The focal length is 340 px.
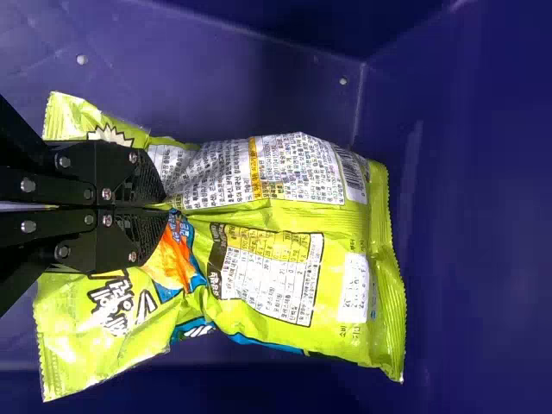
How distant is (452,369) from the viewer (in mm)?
198

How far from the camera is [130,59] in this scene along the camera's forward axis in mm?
234

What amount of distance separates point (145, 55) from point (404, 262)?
236 millimetres

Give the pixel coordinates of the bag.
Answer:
[345, 285]

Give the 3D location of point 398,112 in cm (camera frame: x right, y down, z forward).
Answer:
(9.3, -7.3, 26.8)

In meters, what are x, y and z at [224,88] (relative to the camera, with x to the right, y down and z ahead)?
(-0.042, -0.089, 0.257)

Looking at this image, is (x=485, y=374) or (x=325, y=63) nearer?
(x=485, y=374)

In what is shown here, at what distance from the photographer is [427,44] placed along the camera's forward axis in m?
0.248

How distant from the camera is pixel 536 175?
16.9cm

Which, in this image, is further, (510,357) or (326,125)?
(326,125)

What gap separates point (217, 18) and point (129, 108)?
0.311 ft

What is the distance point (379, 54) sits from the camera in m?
0.292

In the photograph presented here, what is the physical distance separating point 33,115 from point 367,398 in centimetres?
31.0

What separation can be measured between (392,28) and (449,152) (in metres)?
0.116

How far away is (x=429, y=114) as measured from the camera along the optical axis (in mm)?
240

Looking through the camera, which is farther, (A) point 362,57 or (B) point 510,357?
(A) point 362,57

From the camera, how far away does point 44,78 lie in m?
0.218

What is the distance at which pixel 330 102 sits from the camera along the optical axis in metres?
0.289
